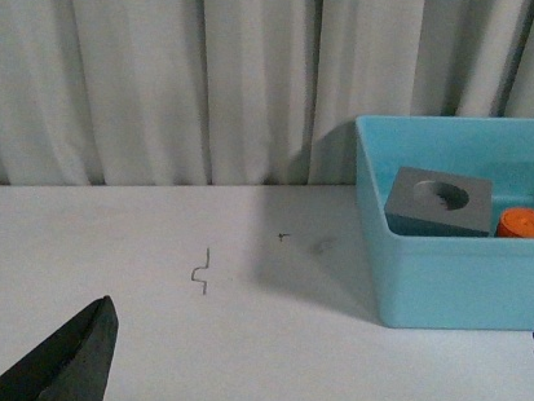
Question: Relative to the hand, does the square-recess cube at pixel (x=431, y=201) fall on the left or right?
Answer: right

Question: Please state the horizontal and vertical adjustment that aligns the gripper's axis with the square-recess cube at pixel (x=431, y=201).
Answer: right by 14.2 cm, then down by 17.5 cm

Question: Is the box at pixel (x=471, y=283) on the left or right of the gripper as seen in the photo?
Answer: right

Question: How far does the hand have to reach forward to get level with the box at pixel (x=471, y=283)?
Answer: 24.2 cm

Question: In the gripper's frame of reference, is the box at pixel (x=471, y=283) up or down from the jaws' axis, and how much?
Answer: down by 19.7 cm

